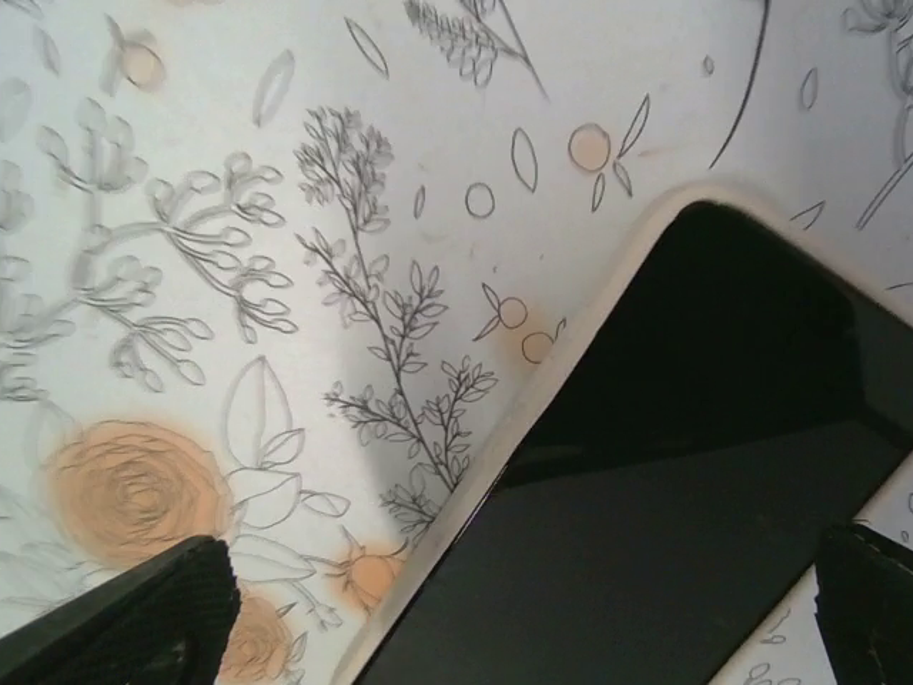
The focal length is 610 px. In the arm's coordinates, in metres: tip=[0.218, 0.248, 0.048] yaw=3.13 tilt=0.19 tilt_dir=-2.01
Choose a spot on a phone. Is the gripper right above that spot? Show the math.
Phone: at (735, 398)
Spot straight below the gripper: (517, 456)
Gap right in the image ≈ 0.046 m
Gap up in the image ≈ 0.014 m
Image right, in the arm's axes = (cos(yaw), sin(yaw)) = (cos(3.13), sin(3.13)) = (-1.000, 0.012)
Image up, in the arm's axes = (-sin(yaw), cos(yaw)) = (-0.012, -1.000)
Move = gap right × image right + gap up × image up = 0.046 × (-1.000, 0.012) + 0.014 × (-0.012, -1.000) = (-0.046, -0.013) m
Goal = tip + move = (0.218, 0.248) + (-0.046, -0.013) = (0.172, 0.235) m
Length of the move = √((-0.046)² + (-0.013)²) = 0.048 m
Lined up (within 0.02 m)? 0.048 ≥ 0.02, so no
